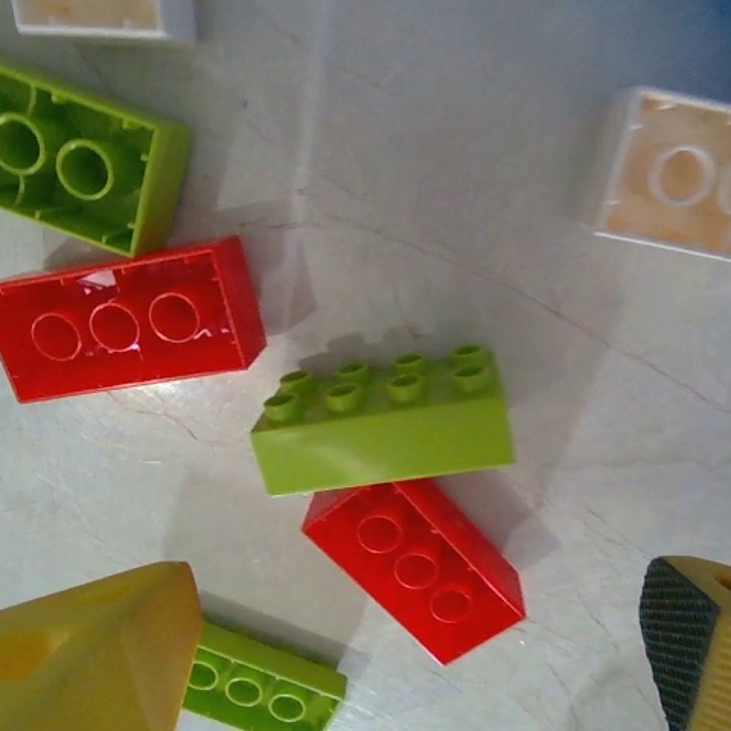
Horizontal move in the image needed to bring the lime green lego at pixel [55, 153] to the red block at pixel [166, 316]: right.
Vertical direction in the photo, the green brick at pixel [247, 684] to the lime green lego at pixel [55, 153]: up.
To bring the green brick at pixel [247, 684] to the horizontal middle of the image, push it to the right.
